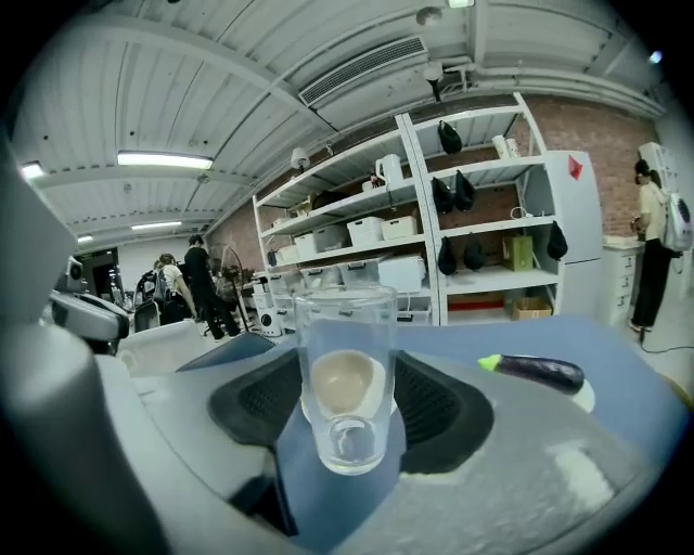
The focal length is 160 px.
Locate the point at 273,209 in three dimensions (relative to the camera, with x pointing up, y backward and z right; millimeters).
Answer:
(1117, -2589, -1269)

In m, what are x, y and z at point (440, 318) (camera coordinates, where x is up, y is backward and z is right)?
(-0.336, -1.140, 0.716)

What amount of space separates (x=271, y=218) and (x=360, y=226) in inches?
79.02

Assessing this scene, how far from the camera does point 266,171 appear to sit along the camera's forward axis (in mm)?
2630

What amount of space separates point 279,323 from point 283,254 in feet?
3.19

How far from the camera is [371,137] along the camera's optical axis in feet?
5.29

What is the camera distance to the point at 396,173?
3.590ft

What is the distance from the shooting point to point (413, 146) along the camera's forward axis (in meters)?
0.96

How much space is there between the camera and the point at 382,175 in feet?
3.96

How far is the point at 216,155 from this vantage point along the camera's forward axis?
1.74 metres

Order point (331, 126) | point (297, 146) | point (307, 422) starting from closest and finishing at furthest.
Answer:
point (307, 422) → point (331, 126) → point (297, 146)

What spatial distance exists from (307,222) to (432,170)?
1.45 m

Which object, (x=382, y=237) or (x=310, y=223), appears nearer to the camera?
(x=382, y=237)

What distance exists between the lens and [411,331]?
36.7 cm

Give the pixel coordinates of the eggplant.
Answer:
[532, 373]

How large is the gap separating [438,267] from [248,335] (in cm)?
114.9

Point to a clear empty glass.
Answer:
[348, 373]

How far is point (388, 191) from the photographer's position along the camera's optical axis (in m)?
1.17
